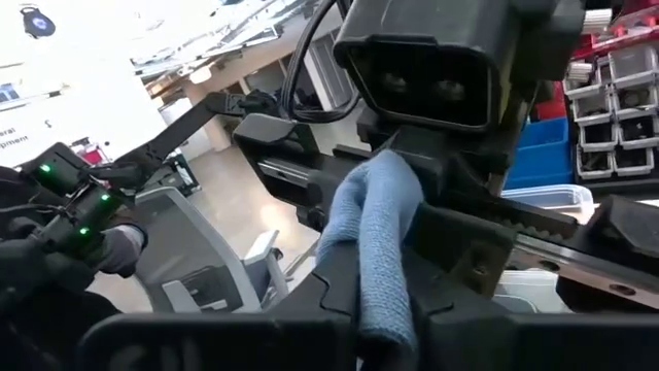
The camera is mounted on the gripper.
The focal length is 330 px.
Query: What's the depth to the surface at 422,308?
Result: 0.06 m
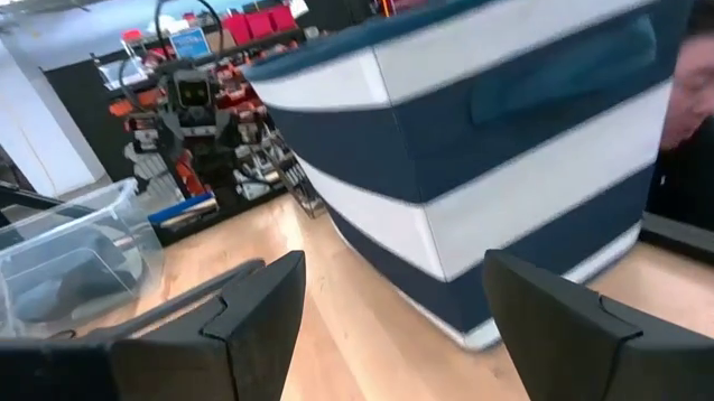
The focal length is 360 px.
Query: What's the depth to the surface at 220,61?
Result: 2.22 m
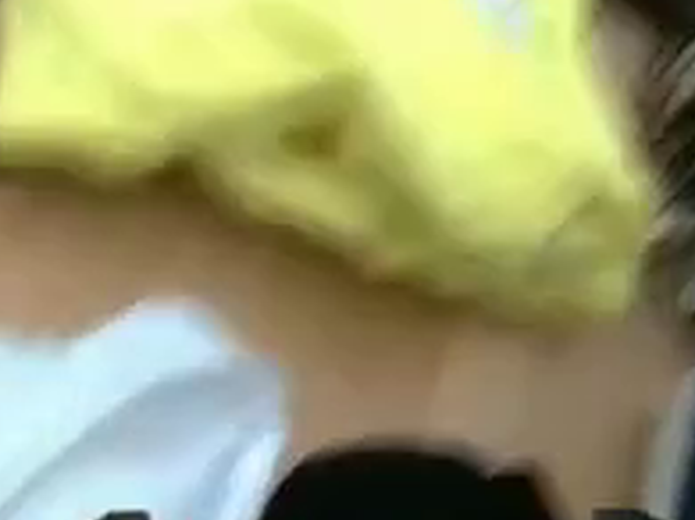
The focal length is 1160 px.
Query: What's the depth to the surface at 482,69?
Result: 0.36 m
